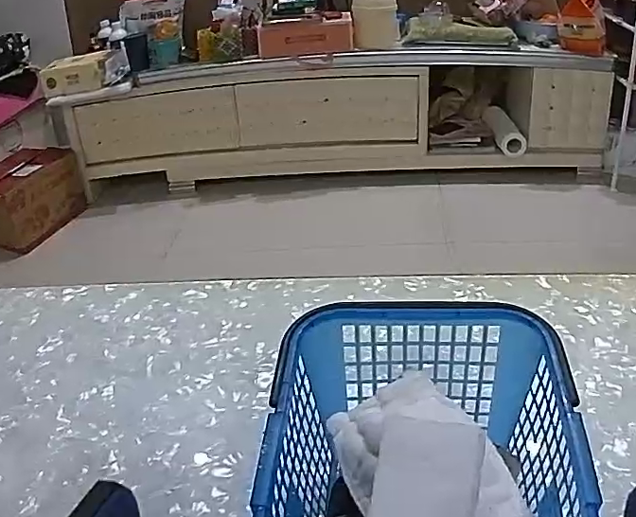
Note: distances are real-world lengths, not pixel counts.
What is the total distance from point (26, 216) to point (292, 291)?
4.322 ft

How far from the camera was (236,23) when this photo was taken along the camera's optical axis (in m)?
1.562

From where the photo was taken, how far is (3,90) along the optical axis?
1727 millimetres

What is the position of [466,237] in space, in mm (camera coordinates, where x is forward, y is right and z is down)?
(1501, 390, -59)

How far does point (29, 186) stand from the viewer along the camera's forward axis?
1.612 meters

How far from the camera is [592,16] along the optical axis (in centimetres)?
146.1

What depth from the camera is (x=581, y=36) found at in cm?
150.3

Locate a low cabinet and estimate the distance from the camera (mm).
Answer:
[333, 117], 1693 mm

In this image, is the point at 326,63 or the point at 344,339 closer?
the point at 344,339

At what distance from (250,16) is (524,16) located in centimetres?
82.5

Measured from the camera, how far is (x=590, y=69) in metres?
1.549

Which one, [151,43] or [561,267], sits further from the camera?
[151,43]

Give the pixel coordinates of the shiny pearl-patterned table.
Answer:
(115, 392)

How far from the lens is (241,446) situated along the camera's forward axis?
46.3 centimetres

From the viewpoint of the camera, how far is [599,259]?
4.496 ft

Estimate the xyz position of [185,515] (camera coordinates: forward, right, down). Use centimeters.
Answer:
(40.9, -10.6, 19.5)

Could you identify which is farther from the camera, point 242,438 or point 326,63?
point 326,63

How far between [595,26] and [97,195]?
5.535ft

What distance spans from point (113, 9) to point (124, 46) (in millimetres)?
365
